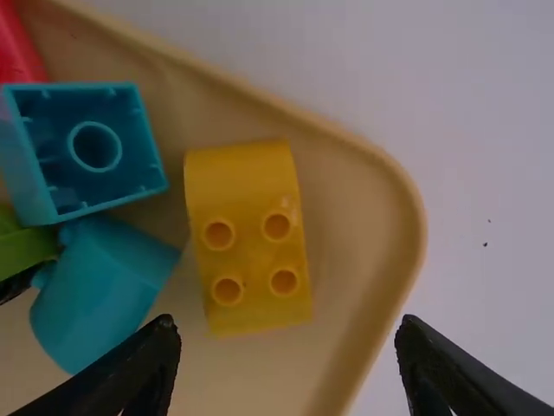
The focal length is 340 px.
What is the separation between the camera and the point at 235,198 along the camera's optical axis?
9.6 centimetres

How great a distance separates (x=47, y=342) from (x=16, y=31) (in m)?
0.084

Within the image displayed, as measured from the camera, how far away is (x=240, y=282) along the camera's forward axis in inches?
3.72

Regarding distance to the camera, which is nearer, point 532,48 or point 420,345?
point 420,345

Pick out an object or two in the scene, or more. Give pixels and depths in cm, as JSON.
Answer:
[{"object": "teal hollow block", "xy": [96, 152], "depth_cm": 9.4}, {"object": "teal rounded block", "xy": [105, 287], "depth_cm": 9.0}, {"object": "four-studded yellow block", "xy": [255, 243], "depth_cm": 9.7}]

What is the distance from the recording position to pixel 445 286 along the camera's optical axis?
5.16 inches

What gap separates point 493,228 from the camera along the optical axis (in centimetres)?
12.9

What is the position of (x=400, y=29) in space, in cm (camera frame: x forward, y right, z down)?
(11.4, 3.9, -6.2)

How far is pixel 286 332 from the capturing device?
0.400 feet

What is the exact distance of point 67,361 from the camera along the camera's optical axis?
9.2cm

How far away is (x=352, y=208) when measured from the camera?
11.6cm

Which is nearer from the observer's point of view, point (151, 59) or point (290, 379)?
point (151, 59)

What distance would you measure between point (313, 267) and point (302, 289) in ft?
0.066

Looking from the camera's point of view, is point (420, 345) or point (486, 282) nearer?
point (420, 345)

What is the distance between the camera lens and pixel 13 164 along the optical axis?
82mm

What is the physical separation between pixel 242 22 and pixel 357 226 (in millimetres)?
77

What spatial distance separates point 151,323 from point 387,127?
0.316 ft

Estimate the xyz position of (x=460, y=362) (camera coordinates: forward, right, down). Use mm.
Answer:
(65, 35, 30)
